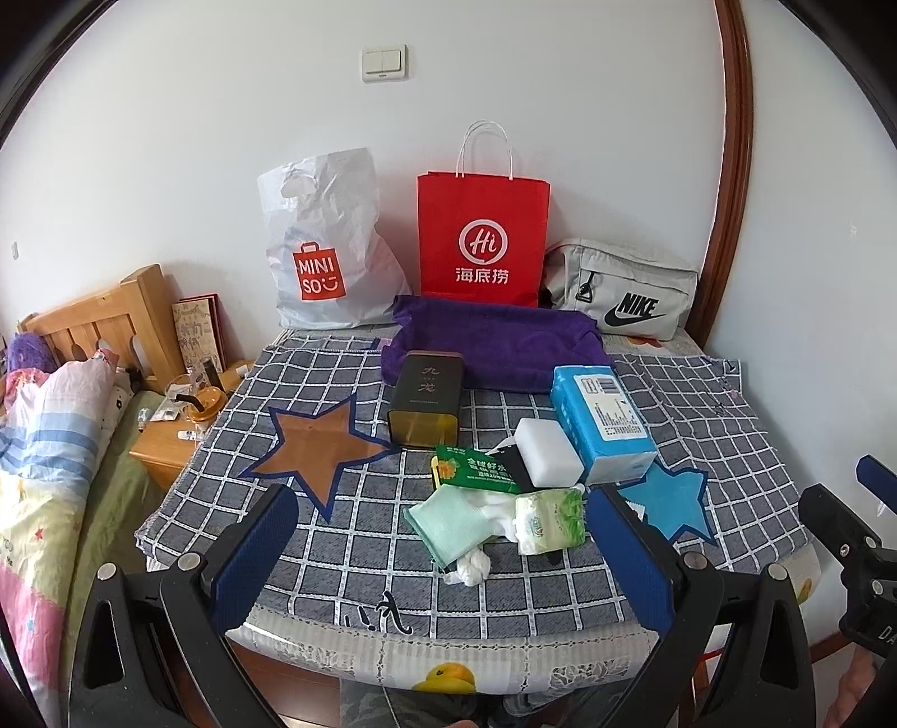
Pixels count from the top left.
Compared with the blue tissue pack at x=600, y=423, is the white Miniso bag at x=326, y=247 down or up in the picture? up
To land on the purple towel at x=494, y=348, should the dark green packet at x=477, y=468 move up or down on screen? up
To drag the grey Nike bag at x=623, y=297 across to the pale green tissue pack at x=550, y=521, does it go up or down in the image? down
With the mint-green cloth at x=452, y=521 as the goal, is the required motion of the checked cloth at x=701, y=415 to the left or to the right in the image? left
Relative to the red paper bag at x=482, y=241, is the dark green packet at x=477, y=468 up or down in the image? down
